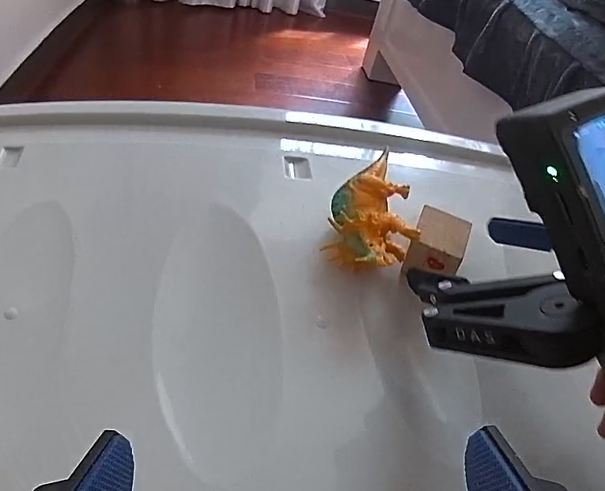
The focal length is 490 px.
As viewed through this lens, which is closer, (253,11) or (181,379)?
(181,379)

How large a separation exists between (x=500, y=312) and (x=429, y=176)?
21.7 cm

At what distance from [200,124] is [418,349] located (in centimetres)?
24.8

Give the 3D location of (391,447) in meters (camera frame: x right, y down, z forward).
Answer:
(0.043, 0.097, 0.219)

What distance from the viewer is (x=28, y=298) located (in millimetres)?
240

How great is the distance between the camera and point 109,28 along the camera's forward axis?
145.5 cm

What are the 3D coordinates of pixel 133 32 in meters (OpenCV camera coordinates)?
(-0.550, -0.718, 1.439)

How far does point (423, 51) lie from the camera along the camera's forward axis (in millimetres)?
1040

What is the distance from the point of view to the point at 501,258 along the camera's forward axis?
0.345 meters

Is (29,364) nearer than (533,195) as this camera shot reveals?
No

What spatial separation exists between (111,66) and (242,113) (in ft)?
3.449

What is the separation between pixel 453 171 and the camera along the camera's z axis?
1.365ft

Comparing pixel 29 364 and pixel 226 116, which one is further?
pixel 226 116

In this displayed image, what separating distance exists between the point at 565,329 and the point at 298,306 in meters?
0.150

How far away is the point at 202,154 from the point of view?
35.8 cm

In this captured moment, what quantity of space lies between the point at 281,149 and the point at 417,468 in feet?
0.852

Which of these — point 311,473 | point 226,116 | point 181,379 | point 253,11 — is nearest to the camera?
point 311,473

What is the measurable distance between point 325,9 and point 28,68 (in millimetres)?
1274

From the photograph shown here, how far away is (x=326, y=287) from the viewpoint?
0.947 feet

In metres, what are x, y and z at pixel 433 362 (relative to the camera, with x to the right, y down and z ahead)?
(0.075, 0.065, 0.264)

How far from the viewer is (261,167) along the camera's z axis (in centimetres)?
36.1

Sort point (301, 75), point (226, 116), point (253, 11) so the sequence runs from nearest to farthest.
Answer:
point (226, 116), point (301, 75), point (253, 11)

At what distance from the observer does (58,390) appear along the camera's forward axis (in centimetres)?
20.5
